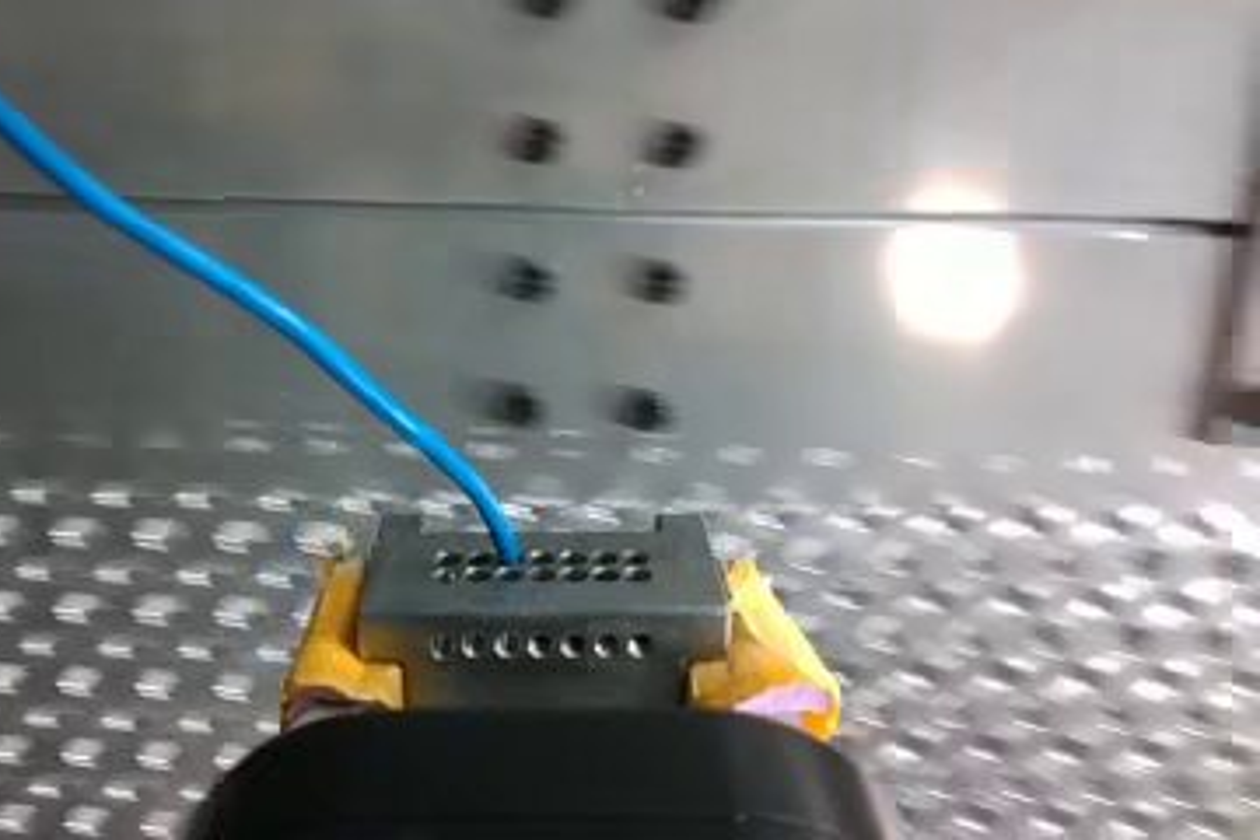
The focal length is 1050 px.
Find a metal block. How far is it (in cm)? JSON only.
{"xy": [575, 628], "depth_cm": 11.6}
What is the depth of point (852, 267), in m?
0.239
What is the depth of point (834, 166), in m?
0.234
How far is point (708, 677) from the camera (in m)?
0.116
